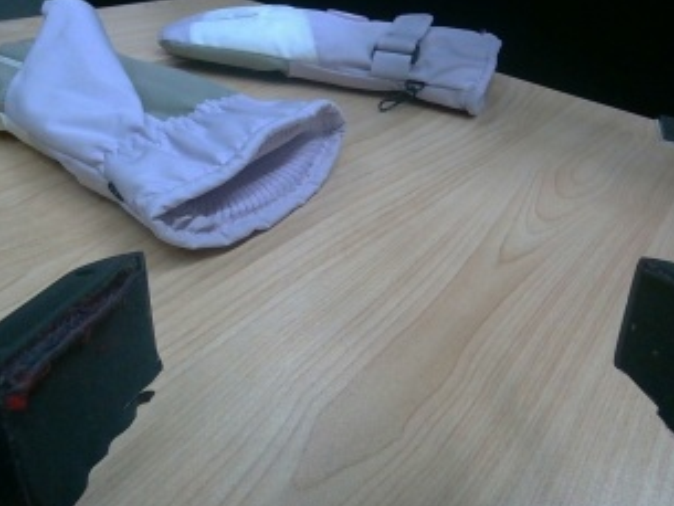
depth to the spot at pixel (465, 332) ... 6.8 inches.
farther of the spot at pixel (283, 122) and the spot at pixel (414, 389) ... The spot at pixel (283, 122).
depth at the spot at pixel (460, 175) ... 10.5 inches.
